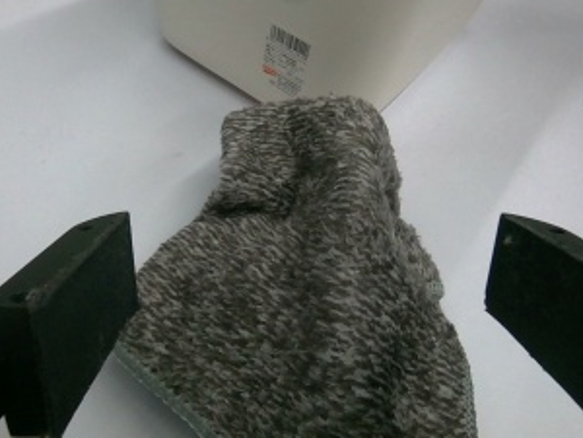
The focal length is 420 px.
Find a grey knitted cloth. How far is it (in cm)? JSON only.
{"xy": [290, 337], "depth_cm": 12.9}
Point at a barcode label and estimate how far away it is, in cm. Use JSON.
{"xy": [296, 43], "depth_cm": 21.6}
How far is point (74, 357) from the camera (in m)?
0.071
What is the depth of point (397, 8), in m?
0.186
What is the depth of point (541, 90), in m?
0.336
